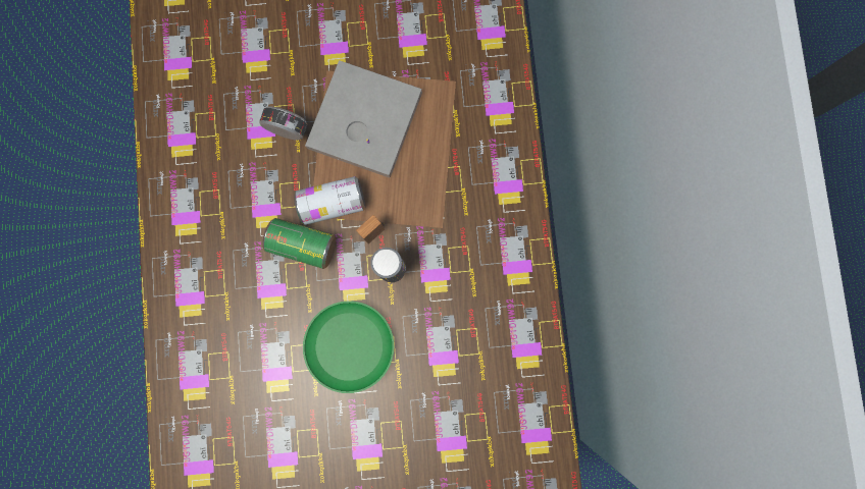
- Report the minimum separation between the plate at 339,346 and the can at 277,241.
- approximately 6.8 cm
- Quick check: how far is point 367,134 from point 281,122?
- approximately 16.3 cm
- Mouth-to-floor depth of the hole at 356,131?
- approximately 1.0 cm
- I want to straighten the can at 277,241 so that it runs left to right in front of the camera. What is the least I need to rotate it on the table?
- approximately 17°
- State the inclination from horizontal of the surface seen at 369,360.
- approximately 0°
